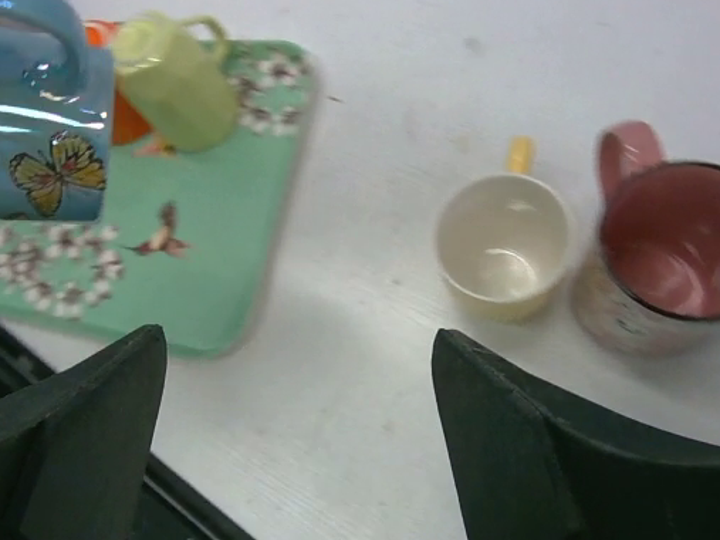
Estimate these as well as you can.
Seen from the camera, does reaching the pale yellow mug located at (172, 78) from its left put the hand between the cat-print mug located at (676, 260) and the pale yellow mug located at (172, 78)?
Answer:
No
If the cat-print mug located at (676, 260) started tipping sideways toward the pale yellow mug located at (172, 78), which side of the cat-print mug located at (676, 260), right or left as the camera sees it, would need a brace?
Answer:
Left
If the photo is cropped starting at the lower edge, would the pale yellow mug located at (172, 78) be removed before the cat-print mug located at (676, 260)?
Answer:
No
